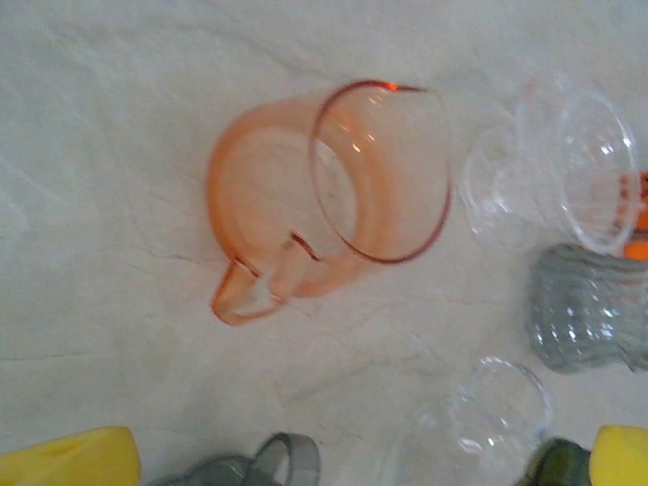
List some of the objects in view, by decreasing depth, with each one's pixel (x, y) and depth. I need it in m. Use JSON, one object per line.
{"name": "clear glass cup", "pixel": [565, 162], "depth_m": 0.331}
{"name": "orange glass mug", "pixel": [306, 194], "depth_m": 0.261}

